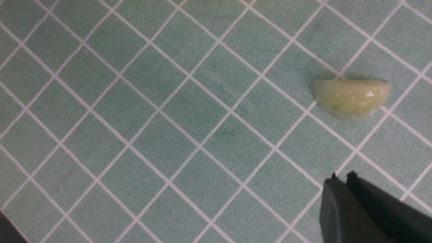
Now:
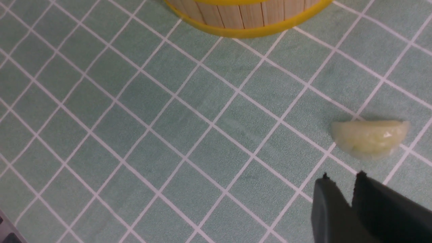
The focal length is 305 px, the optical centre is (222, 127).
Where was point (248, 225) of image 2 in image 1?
[221, 181]
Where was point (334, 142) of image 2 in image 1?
[314, 101]
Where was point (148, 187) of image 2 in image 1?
[118, 138]
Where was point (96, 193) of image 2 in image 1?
[61, 141]
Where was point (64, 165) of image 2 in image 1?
[25, 110]
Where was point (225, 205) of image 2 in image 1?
[198, 159]
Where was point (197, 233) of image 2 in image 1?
[168, 186]
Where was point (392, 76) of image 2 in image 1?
[380, 35]
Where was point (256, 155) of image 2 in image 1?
[234, 110]
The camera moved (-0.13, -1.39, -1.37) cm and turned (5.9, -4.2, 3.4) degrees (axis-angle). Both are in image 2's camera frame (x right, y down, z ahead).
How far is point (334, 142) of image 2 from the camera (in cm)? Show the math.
In image 1: (314, 101)
Lens distortion: small
Without the rotation = (314, 101) rotated by (-5.9, 4.2, -3.4) degrees = (338, 126)
Shift in y = 126 - 142 = -16 px
Pixels from centre = 126 - 127 = -1 px
Depth = (focal length * move down - pixels from centre * move ahead) / shift = (305 * (-1.39) - (-1) * (-1.37)) / (-16) = (-423.95 - 1.37) / (-16) = -425.32 / (-16) = 26.6 cm
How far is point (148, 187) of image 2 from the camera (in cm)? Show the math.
In image 1: (118, 138)
Lens distortion: small
Without the rotation = (118, 138) rotated by (-5.9, 4.2, -3.4) degrees = (143, 175)
Shift in y = 175 - 187 = -12 px
Pixels from centre = 175 - 127 = 48 px
Depth = (focal length * move down - pixels from centre * move ahead) / shift = (305 * (-1.39) - 48 * (-1.37)) / (-12) = (-423.95 - (-65.76)) / (-12) = -358.19 / (-12) = 29.8 cm
